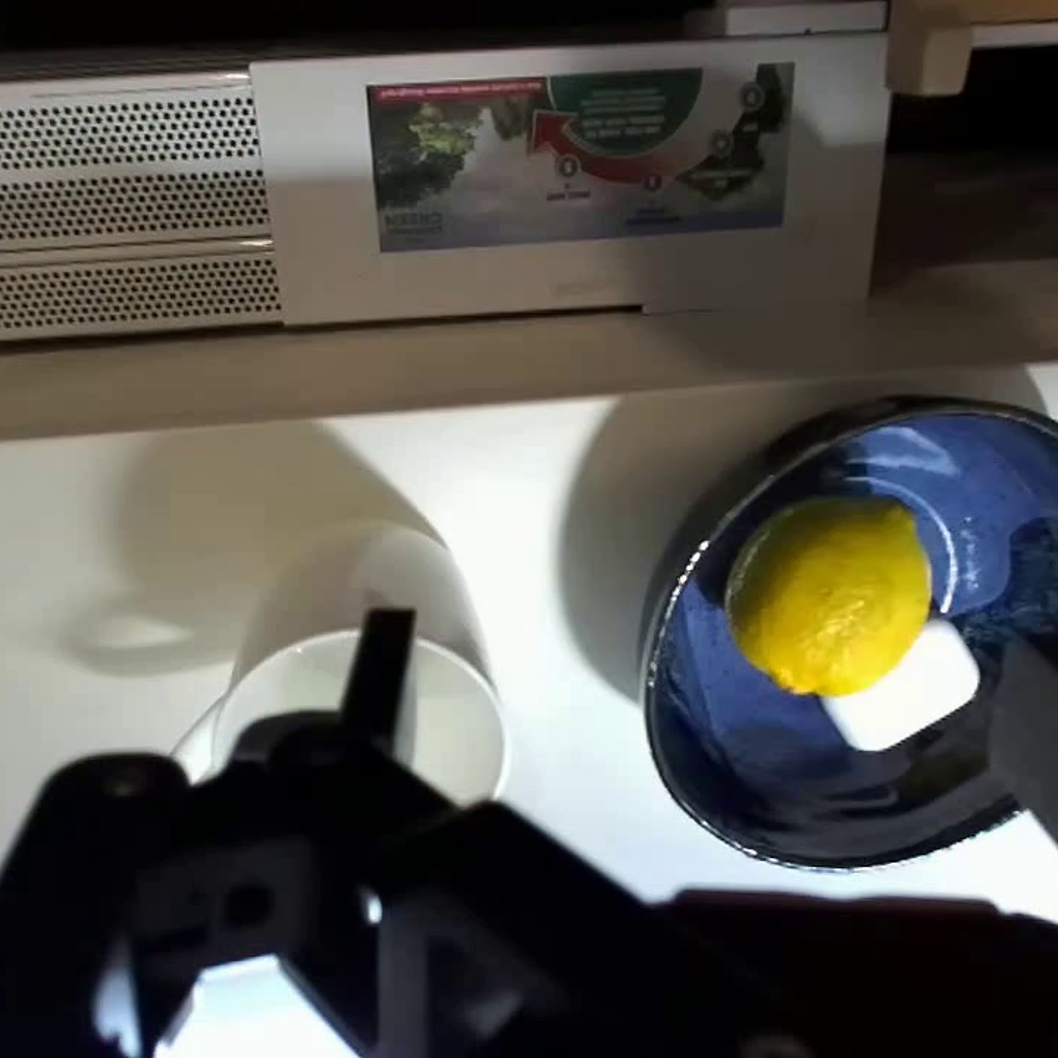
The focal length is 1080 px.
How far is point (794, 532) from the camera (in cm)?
37.9
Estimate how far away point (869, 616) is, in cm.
37.1
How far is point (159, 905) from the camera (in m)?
0.097
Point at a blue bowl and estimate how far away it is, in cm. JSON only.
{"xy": [1029, 519], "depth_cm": 41.4}
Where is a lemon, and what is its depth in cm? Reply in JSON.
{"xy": [826, 589], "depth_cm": 37.0}
